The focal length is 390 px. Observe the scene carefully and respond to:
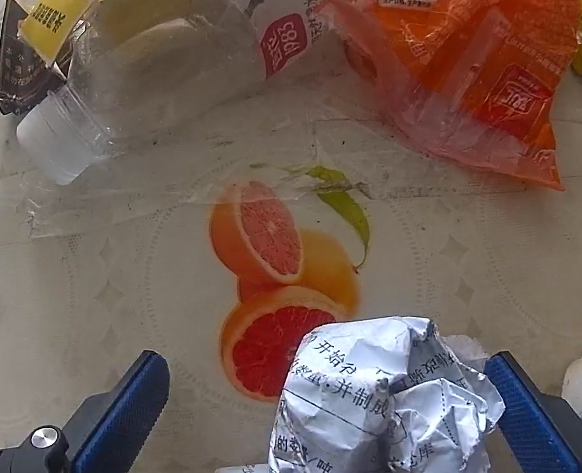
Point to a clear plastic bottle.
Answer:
[200, 36]

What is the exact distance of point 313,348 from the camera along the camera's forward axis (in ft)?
0.29

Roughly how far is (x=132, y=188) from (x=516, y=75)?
5.93 inches

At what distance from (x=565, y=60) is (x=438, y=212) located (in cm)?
8.2

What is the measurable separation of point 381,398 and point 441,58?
0.374ft

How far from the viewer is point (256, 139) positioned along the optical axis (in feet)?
0.47

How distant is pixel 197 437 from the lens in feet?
0.37

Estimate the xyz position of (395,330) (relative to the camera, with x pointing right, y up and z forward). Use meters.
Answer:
(0.025, -0.022, 0.088)

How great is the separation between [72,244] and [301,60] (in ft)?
0.37

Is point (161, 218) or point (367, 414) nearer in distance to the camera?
point (367, 414)

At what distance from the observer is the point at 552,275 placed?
0.422ft

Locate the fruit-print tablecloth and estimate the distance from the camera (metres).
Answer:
(454, 240), 0.132 metres

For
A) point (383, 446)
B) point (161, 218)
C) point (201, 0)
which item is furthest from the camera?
point (161, 218)

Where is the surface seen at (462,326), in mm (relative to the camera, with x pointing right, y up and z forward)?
(58, -31, 123)

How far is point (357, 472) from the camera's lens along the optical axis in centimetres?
7.2

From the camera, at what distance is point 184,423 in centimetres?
11.3

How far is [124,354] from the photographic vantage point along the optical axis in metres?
0.12

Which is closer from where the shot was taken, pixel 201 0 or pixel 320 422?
pixel 320 422

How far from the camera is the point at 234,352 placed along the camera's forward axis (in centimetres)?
12.1
